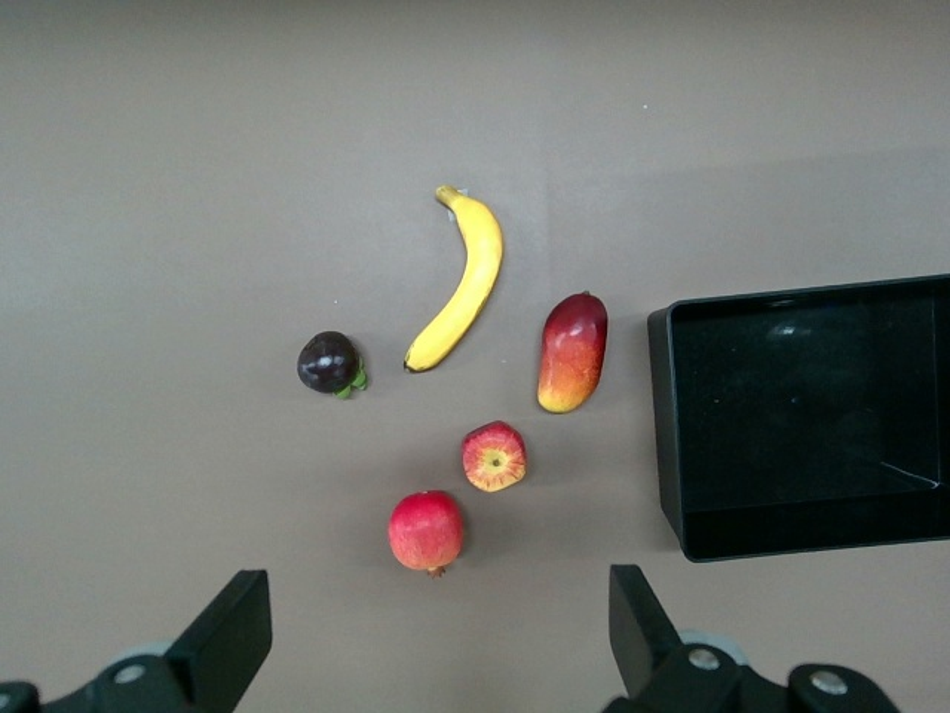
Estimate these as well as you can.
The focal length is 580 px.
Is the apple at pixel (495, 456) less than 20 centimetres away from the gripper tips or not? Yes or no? no
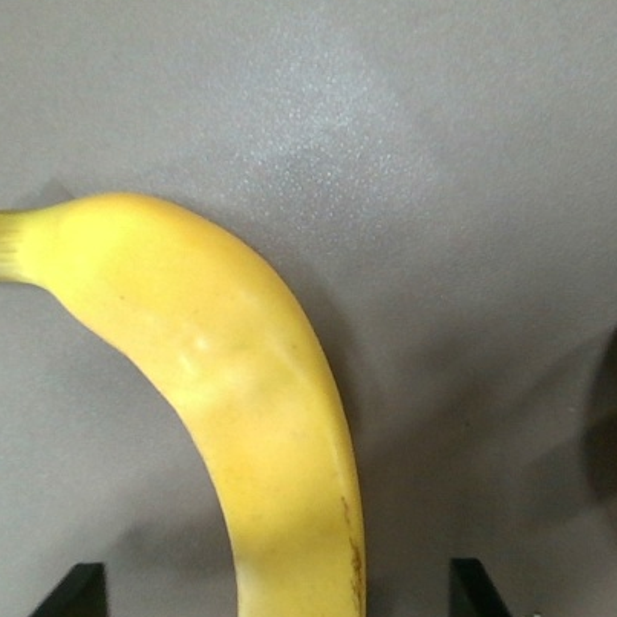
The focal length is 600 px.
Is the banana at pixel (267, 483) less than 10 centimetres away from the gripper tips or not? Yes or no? yes
